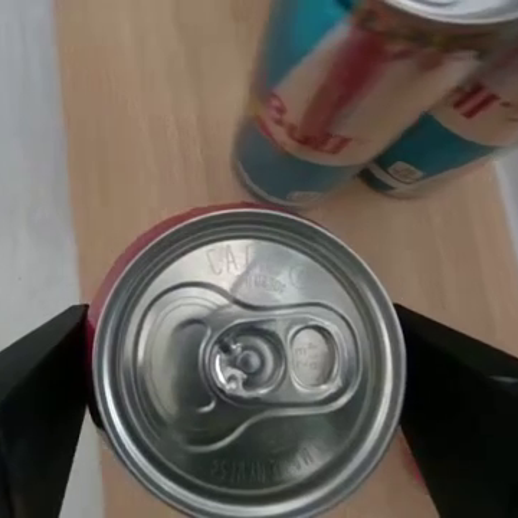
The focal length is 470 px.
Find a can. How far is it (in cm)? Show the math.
Position in the image: (246, 354)
Edges: (92, 361), (403, 361)
Span in pixels = 403 − 92 = 311 px
Real span ≈ 5.9 cm
Distance = focal length × real span ÷ span in pixels = 470 × 5.9 ÷ 311 = 8.9 cm
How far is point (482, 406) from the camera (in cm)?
7.3
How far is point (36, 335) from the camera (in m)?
0.088
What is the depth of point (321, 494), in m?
0.084
